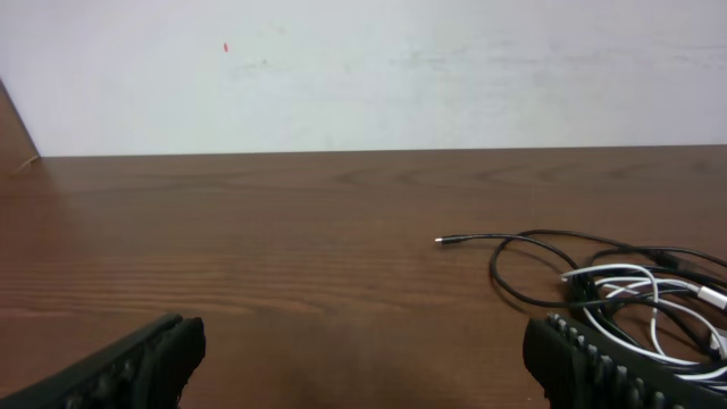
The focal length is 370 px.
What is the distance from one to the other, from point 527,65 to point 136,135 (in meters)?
0.63

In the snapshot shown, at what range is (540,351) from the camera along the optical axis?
3.66 inches

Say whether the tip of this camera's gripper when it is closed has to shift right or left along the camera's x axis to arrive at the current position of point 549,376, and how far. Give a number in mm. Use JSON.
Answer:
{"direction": "right", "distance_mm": 45}

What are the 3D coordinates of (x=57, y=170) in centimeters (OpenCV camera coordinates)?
(-48.9, -5.4, 57.7)

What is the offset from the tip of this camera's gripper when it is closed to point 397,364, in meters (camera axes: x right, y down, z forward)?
(0.024, 0.086, 0.180)

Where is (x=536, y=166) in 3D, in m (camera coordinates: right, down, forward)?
(0.258, -0.058, 0.557)

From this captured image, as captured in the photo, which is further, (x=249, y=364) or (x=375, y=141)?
(x=375, y=141)

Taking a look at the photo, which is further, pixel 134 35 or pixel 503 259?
pixel 134 35

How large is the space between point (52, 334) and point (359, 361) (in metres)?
0.26

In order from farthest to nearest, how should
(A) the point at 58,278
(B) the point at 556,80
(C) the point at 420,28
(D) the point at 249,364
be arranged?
(B) the point at 556,80
(C) the point at 420,28
(A) the point at 58,278
(D) the point at 249,364

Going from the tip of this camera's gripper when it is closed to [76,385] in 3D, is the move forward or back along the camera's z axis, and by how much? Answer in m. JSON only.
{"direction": "back", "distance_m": 0.037}

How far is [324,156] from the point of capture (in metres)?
0.60

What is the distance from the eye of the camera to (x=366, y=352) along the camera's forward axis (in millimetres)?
285

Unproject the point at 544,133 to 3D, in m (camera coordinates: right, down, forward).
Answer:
(0.292, -0.117, 0.602)

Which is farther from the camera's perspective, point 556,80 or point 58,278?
point 556,80

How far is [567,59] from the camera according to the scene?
545mm

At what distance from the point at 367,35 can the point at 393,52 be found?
0.146ft

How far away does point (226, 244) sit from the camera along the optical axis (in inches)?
15.92

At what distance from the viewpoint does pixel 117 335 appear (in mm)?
301

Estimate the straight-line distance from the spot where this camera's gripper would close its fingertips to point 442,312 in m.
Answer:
0.24

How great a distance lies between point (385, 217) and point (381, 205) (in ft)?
0.09

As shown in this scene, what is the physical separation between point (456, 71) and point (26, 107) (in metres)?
0.68

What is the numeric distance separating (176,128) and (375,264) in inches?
16.93

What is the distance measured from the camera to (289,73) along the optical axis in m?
0.55

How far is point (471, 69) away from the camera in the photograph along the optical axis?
1.810 ft

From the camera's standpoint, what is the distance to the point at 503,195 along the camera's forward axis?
48.3cm

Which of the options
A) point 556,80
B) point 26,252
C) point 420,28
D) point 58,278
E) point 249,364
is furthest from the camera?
point 556,80
